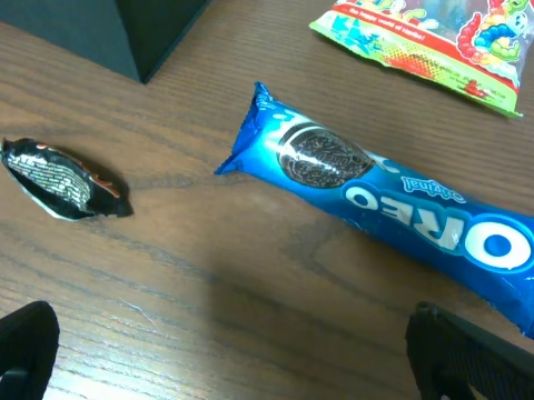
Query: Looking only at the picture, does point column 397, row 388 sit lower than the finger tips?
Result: Yes.
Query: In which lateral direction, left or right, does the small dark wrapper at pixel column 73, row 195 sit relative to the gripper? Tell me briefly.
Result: Hmm, left.
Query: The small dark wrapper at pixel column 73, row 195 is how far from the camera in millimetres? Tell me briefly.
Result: Around 189 mm.
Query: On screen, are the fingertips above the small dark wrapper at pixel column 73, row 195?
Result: No.
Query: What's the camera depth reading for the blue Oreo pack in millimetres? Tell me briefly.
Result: I'd say 162 mm.
